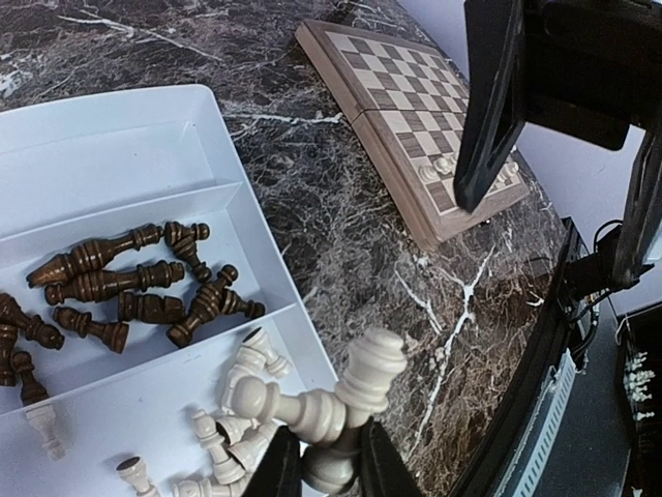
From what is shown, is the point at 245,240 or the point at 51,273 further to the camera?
the point at 245,240

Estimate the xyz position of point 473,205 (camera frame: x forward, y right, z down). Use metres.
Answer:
(0.107, 0.049, -0.014)

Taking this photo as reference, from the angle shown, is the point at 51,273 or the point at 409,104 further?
the point at 409,104

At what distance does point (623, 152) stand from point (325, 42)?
2.012 feet

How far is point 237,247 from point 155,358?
0.09m

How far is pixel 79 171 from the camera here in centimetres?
18.6

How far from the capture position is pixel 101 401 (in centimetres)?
14.9

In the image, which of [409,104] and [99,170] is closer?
[99,170]

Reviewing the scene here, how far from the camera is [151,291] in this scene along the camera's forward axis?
7.31 inches

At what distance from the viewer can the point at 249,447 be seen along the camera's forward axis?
0.17 m

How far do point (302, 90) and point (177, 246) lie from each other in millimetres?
213

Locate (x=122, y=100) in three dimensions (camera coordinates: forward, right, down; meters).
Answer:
(0.188, -0.127, -0.095)

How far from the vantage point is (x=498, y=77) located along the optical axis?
94 millimetres

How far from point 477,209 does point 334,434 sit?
0.34 m

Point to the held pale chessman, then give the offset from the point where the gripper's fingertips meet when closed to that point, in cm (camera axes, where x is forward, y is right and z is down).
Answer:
(362,388), offset (-0.8, 0.8, -1.9)

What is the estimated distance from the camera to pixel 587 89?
10.7 centimetres

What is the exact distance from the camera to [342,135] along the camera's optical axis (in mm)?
328

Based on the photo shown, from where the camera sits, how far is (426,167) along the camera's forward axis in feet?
1.05
